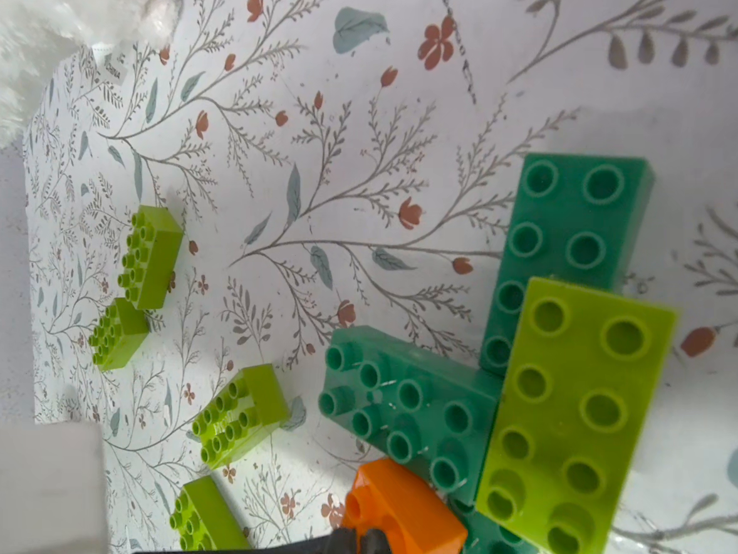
From the camera's view, relative to the lime green brick located at (590,345), the orange brick located at (393,502) is on the left.
In image terms, the vertical direction the orange brick located at (393,502) must move to reach the lime green brick located at (590,345) is up.
